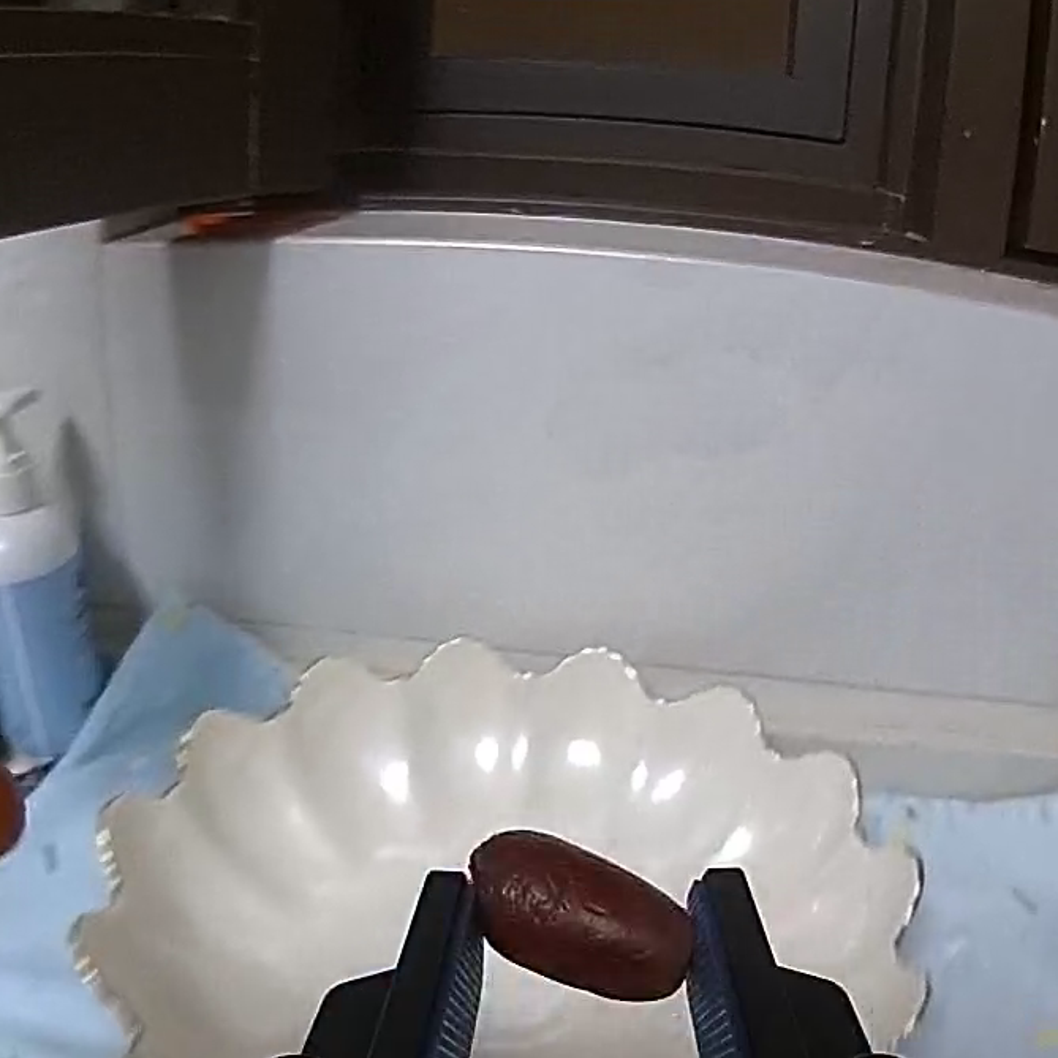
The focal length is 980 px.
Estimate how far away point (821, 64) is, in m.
0.447
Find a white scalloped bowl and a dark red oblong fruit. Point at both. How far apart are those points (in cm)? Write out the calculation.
White scalloped bowl: at (266, 884), depth ≈ 36.4 cm
Dark red oblong fruit: at (565, 913), depth ≈ 11.5 cm
Offset across the image ≈ 14.0 cm
Depth offset = 36.4 - 11.5 = 24.9 cm
Total distance = √(offset across the image² + depth offset²) = √(14.0² + 24.9²) = 28.6 cm
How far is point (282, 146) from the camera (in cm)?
35.7
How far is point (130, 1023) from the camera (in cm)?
24.7
